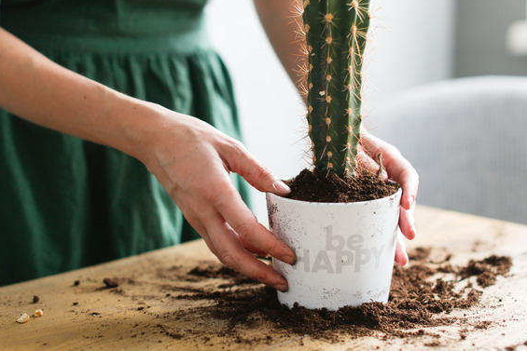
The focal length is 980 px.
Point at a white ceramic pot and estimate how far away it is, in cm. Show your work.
Location: (336, 249)
Opposite edges: (273, 259), (395, 251)
Size in the image = sqrt((395 - 273)**2 + (259 - 251)**2) = 122 px
Actual size ~ 9.9 cm
Depth = focal length * actual size / size in the image = 980 * 9.9 / 122 = 79.5 cm
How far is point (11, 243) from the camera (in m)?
1.046
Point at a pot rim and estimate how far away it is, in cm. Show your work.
Location: (336, 203)
Opposite edges: (268, 195), (400, 196)
Size in the image = sqrt((400 - 268)**2 + (196 - 195)**2) = 132 px
Actual size ~ 10.9 cm
Depth = focal length * actual size / size in the image = 980 * 10.9 / 132 = 80.9 cm
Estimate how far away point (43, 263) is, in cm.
105.0
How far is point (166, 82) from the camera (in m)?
1.083
